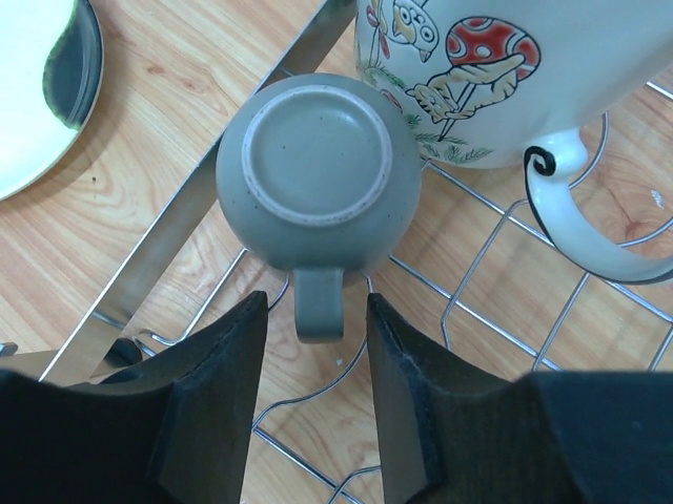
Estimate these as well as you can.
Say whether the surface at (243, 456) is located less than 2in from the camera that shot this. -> No
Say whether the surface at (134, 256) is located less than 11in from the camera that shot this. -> Yes
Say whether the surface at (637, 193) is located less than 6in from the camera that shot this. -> No
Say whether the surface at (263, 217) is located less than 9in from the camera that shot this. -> Yes
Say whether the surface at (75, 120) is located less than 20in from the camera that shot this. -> Yes
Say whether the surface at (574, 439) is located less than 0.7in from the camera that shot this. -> No
